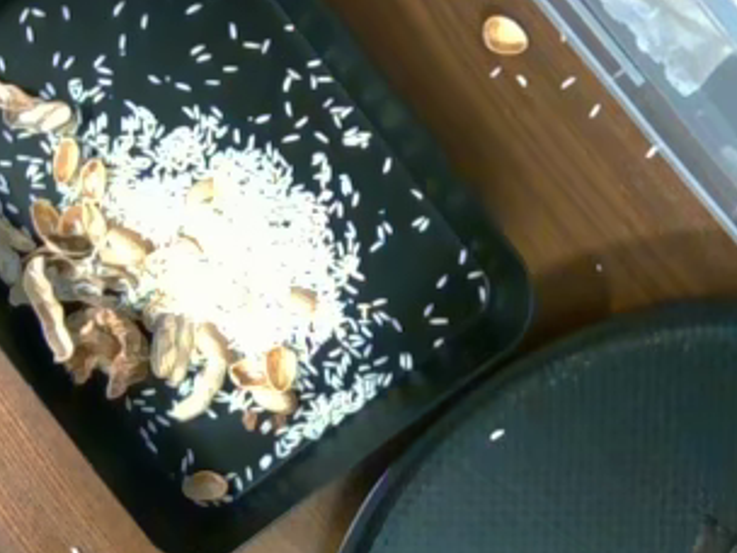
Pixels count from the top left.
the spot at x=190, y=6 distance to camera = 345 millimetres
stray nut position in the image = x=505, y=37
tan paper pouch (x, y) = tan paper pouch not found
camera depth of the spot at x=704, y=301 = 359 millimetres
